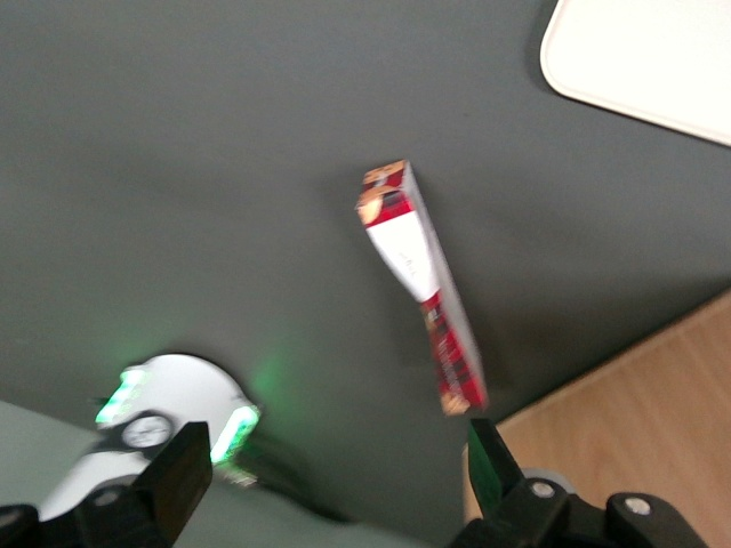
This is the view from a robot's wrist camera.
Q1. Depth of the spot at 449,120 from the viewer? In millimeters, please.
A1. 373 millimeters

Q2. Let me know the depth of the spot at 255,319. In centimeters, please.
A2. 52.8 centimeters

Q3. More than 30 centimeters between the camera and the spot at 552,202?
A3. yes

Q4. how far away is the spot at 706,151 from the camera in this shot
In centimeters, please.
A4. 35.1 centimeters

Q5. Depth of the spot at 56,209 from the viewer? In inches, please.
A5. 19.5 inches

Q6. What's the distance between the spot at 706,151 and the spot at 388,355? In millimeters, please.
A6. 355 millimeters

